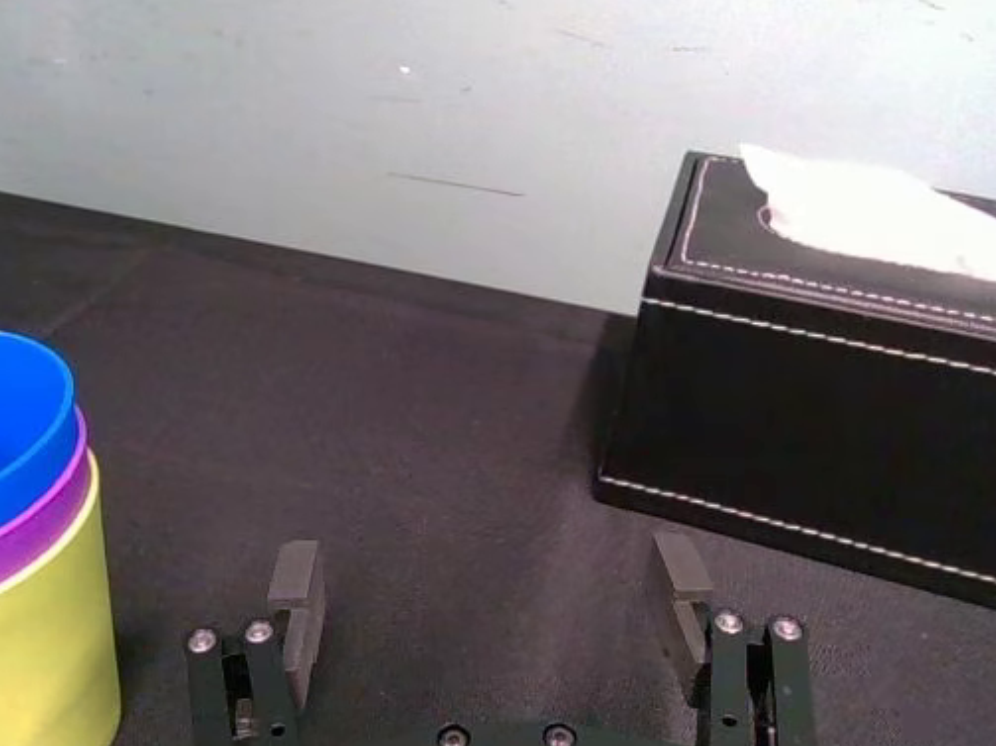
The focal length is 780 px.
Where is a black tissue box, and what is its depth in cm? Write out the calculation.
Pixel: (838, 410)
Opposite edges: (823, 558), (903, 268)
Size in pixels = √((903 − 823)² + (558 − 268)²) = 301 px
Physical size ≈ 9.9 cm
Depth = focal length × physical size ÷ size in pixels = 780 × 9.9 ÷ 301 = 25.7 cm
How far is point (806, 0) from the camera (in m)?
0.513
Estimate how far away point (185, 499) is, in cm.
27.8
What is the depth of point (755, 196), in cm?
28.6
